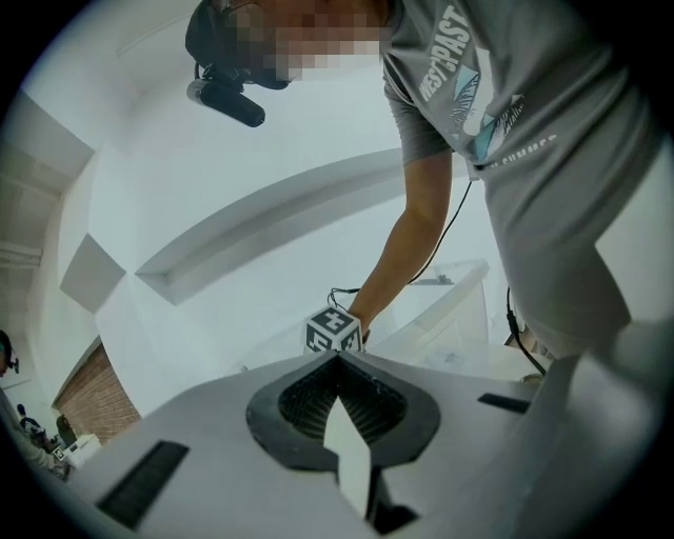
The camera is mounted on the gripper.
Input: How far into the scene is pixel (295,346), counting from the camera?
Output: 0.606 m
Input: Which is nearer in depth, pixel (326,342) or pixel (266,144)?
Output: pixel (326,342)
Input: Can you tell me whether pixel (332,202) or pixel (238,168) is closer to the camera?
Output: pixel (238,168)
